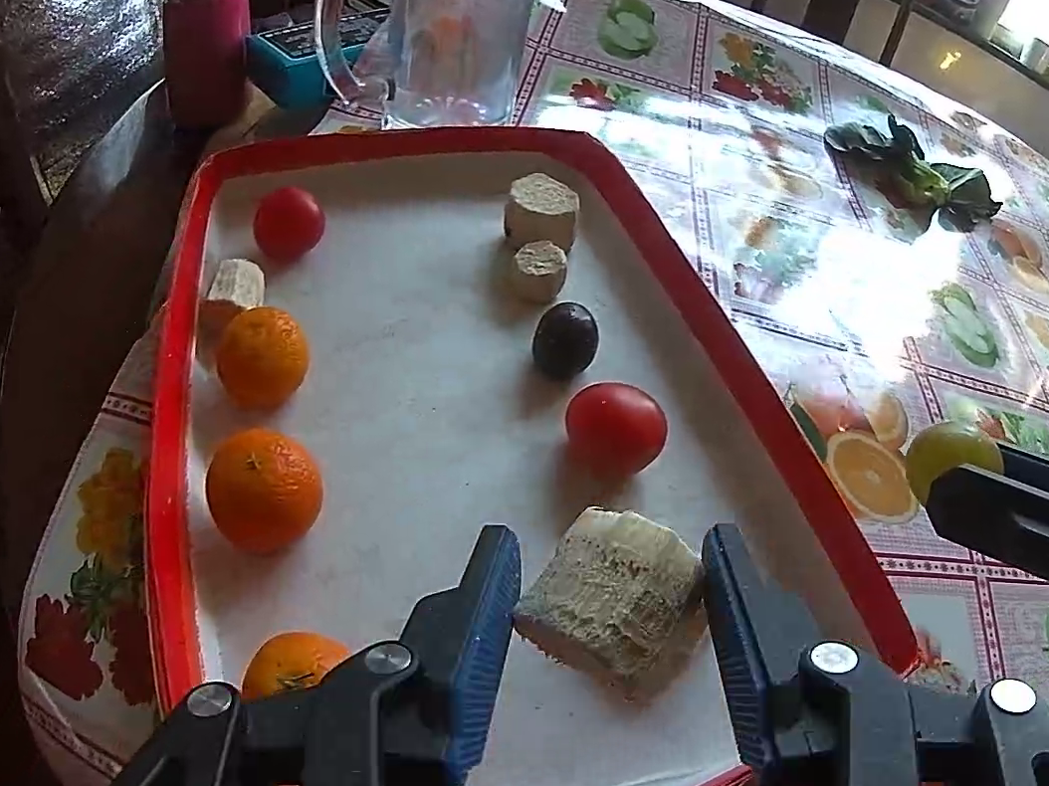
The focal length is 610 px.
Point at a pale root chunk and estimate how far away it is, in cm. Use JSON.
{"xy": [613, 601], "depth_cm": 10.2}
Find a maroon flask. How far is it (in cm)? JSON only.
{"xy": [205, 34], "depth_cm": 30.2}
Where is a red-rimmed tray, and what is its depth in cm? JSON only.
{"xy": [177, 367], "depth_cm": 17.0}
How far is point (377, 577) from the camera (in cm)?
16.7
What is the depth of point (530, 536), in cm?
18.9
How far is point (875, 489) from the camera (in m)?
0.239
